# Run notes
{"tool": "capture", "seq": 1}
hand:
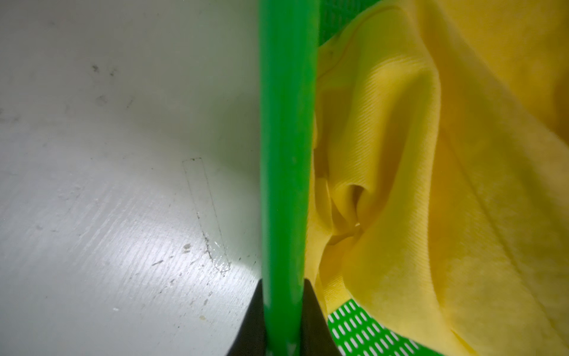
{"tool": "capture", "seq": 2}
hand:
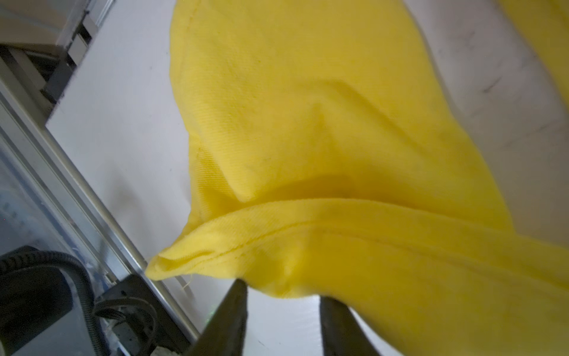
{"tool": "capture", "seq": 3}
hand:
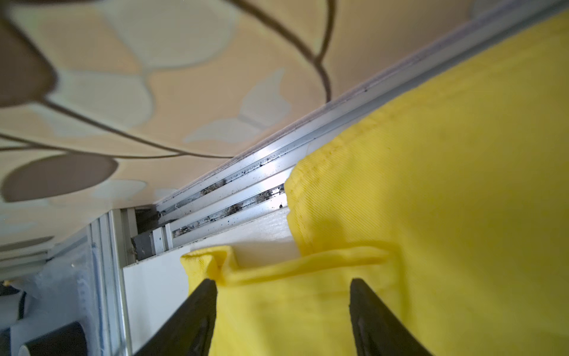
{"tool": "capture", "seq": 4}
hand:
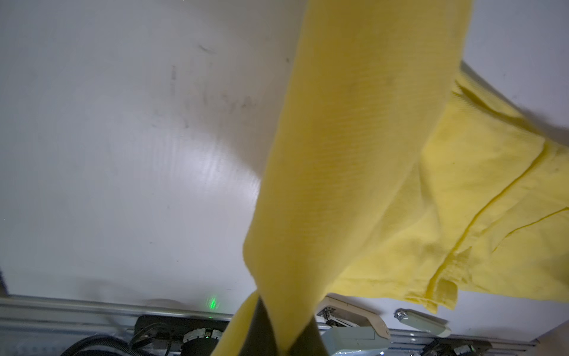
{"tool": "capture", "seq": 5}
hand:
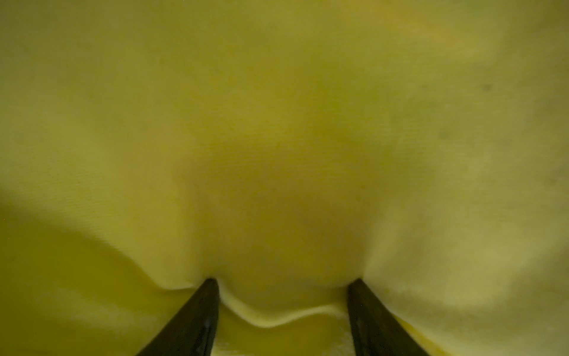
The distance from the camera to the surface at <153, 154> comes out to 82 mm.
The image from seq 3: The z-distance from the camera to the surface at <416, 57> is 158 mm.
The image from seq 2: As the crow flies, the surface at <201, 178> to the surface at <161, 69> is 70 mm.
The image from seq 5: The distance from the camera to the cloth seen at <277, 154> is 79 mm.
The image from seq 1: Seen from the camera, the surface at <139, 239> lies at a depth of 126 mm.
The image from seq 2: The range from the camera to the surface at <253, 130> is 106 mm.
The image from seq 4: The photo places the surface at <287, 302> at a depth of 71 mm.
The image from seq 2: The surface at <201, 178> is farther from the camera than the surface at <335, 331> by 56 mm.
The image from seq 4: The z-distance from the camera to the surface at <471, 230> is 254 mm.
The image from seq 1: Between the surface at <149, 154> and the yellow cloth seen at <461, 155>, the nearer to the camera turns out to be the yellow cloth seen at <461, 155>.
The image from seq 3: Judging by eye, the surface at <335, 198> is 134 mm from the camera.
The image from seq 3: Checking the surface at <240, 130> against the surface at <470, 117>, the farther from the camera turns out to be the surface at <240, 130>.
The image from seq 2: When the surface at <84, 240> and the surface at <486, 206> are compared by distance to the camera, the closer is the surface at <486, 206>.
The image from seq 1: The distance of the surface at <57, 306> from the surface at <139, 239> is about 53 mm.
